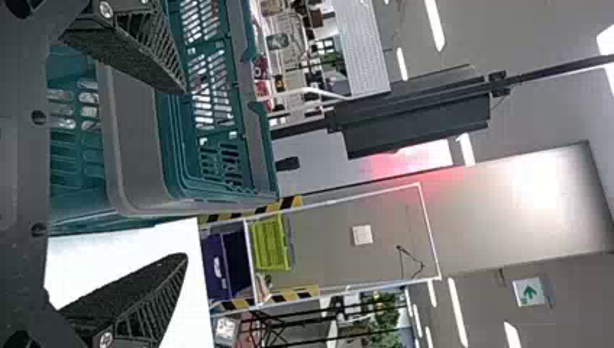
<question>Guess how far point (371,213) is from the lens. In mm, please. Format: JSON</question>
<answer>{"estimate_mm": 2183}</answer>
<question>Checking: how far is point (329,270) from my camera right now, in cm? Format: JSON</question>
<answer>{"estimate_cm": 218.3}</answer>
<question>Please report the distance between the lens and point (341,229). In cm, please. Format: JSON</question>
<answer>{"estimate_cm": 220.2}</answer>
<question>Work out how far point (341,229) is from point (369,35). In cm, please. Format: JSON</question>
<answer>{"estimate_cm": 125.6}</answer>
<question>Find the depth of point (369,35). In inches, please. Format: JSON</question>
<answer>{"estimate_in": 63.1}</answer>
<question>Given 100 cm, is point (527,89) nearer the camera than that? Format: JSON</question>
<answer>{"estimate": false}</answer>
